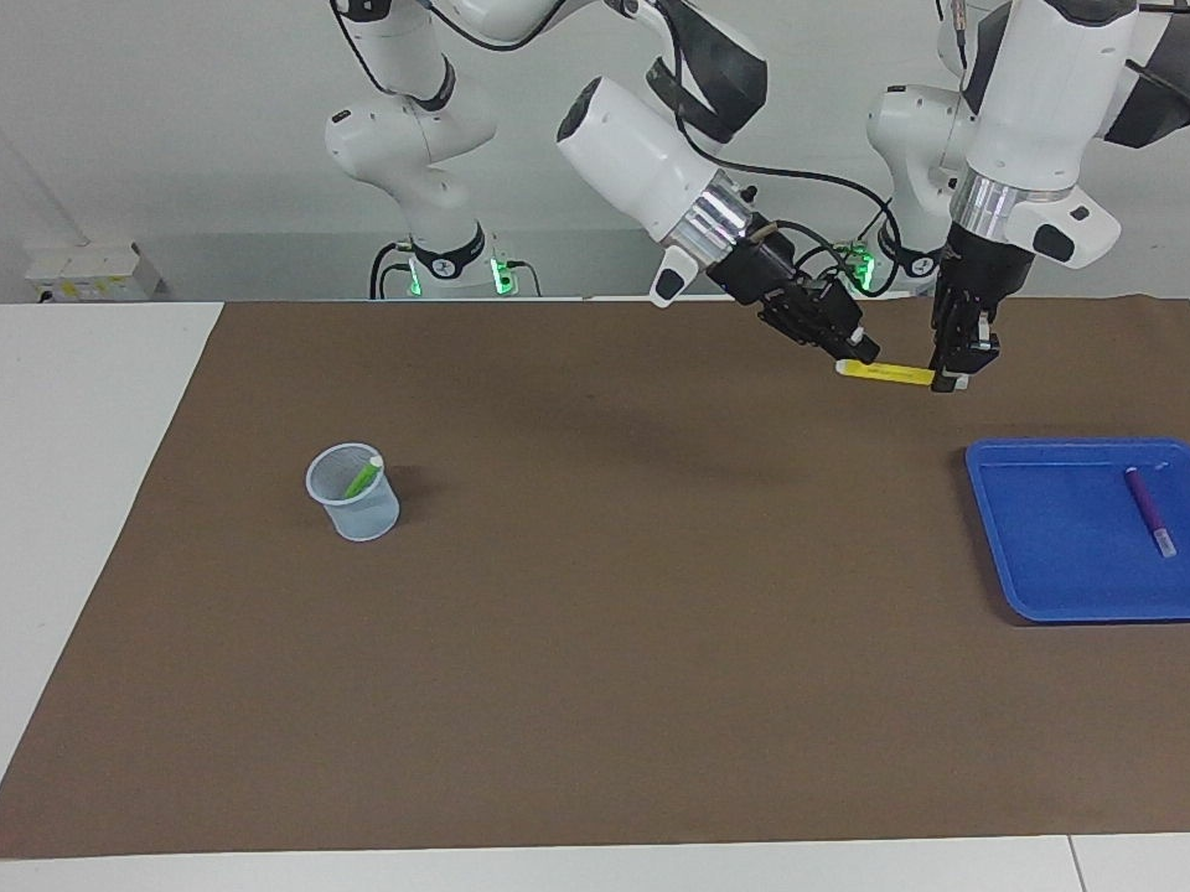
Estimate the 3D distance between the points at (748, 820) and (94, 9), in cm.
179.9
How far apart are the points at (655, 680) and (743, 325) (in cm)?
58.5
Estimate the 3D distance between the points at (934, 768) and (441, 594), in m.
0.608
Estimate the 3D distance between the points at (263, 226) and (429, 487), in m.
1.216
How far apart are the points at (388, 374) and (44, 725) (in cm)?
57.5
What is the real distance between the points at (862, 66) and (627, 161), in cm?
117.8
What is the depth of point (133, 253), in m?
1.863
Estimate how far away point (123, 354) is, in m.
1.150
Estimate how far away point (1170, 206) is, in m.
1.918
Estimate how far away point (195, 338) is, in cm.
117.1
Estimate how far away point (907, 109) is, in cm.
113.0
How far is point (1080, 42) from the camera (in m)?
0.510
